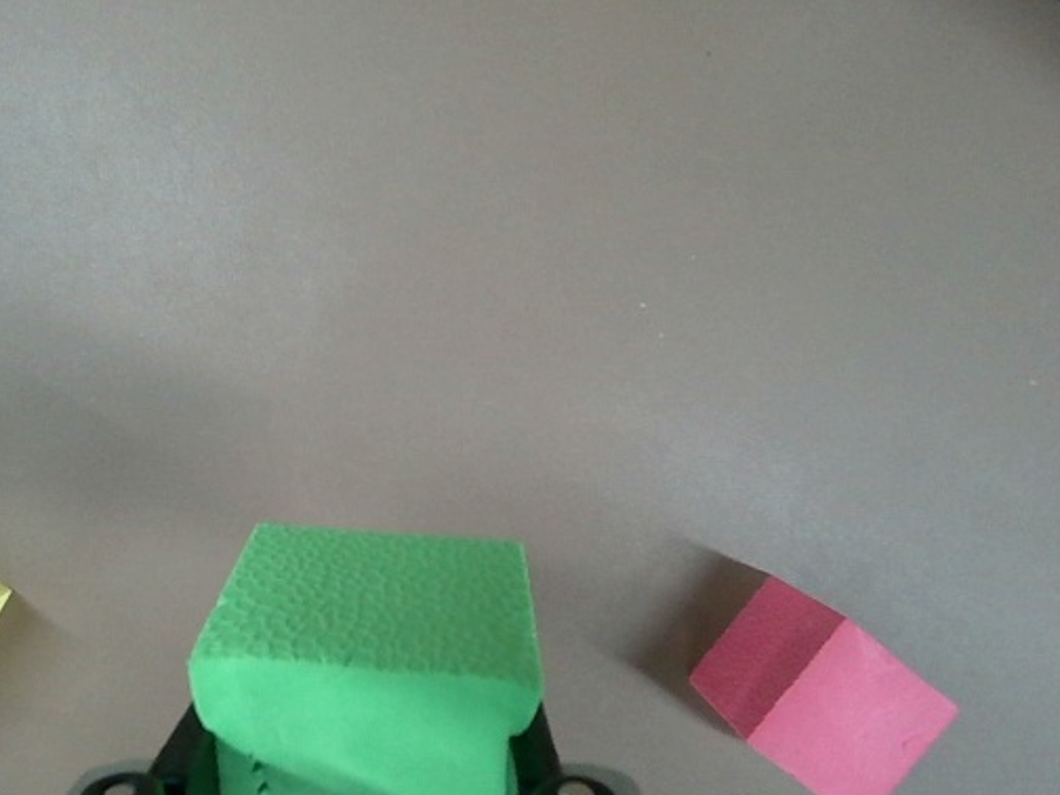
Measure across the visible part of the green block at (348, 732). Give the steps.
Real size ~ 5.1 cm
Endpoints: (215, 732), (518, 732)
Size in the image = 518 - 215 = 303 px
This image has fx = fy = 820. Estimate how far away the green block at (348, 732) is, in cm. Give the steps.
Depth = focal length * real size / size in the image = 820 * 5.1 / 303 = 13.8 cm
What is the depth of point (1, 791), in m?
0.35
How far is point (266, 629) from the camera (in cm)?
13.9
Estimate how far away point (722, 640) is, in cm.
35.2
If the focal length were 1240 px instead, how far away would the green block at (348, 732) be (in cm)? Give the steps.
Depth = focal length * real size / size in the image = 1240 * 5.1 / 303 = 20.9 cm
